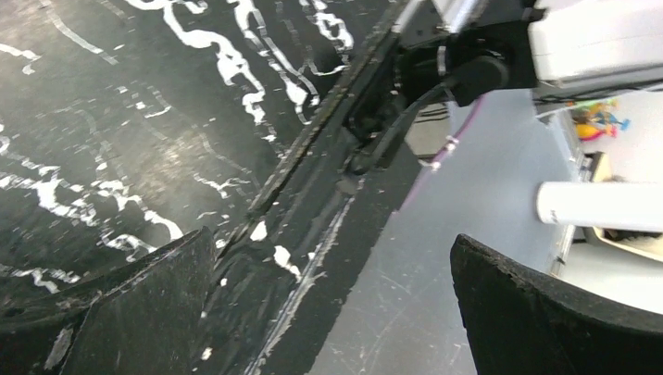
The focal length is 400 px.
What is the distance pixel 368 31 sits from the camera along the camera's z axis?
1.274 ft

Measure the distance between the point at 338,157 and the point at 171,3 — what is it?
178 millimetres

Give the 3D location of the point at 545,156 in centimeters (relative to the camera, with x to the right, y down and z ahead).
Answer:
(37.0, -5.4, 68.4)

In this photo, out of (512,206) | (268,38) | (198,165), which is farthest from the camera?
(512,206)

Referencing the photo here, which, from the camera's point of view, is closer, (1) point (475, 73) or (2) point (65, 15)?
(2) point (65, 15)

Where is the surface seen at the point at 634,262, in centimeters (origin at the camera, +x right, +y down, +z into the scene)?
(163.5, 40.4, 211.0)

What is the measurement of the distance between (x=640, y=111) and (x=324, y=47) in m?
3.010

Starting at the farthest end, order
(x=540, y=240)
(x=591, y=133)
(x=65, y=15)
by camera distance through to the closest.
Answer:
(x=591, y=133) → (x=540, y=240) → (x=65, y=15)

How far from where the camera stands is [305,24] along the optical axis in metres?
0.337

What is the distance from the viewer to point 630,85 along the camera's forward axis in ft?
1.857

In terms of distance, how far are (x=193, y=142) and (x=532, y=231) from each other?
0.576m

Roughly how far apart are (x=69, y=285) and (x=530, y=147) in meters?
0.638

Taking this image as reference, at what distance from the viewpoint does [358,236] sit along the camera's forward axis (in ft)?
1.242

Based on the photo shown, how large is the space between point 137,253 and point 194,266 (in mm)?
143

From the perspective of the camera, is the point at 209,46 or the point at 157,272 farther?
the point at 209,46

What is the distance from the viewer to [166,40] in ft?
0.862

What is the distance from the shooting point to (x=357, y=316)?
379 mm

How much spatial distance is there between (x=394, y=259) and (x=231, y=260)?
187 millimetres

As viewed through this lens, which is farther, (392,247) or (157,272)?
(392,247)

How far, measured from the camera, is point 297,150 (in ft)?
1.099

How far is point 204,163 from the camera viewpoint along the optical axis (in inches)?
11.02

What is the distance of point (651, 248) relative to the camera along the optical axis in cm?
196.6

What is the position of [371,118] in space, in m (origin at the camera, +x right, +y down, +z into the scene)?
(0.038, -0.066, 0.381)
